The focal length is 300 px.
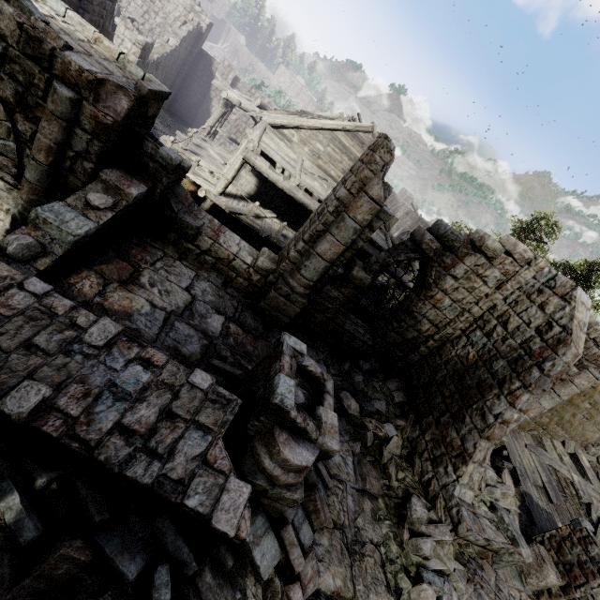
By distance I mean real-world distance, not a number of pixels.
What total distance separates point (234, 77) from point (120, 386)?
31.3 meters

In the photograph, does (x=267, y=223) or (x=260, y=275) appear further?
(x=267, y=223)

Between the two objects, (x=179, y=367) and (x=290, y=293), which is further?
(x=290, y=293)

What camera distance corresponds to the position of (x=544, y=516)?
991 cm

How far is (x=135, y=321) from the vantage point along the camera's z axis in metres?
5.73

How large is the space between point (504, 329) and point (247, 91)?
29645 mm

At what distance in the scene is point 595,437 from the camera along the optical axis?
41.0ft

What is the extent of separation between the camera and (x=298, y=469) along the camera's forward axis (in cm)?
390

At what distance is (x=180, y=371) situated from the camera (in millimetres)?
3836

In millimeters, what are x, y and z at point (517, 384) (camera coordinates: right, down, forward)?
(5115, 2000, 7070)

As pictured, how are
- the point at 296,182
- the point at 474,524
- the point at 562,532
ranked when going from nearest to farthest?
the point at 474,524 → the point at 562,532 → the point at 296,182

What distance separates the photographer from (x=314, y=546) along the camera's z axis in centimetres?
500

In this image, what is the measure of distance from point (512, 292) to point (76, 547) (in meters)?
10.4

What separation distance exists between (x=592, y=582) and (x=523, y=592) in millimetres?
1572

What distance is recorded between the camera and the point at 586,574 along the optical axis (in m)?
7.48

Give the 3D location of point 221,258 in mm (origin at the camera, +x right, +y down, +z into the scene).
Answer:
(-2189, -1167, 8391)

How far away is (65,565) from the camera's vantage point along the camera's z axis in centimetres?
289

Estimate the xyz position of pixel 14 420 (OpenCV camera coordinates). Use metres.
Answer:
(-2.69, 1.13, 2.82)

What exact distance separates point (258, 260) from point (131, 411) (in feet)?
18.4

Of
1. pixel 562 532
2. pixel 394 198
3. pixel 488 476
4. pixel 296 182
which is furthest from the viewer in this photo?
pixel 394 198

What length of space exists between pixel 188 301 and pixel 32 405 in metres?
4.24

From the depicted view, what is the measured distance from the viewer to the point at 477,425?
7.28m

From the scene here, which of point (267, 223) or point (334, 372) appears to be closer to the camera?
point (334, 372)
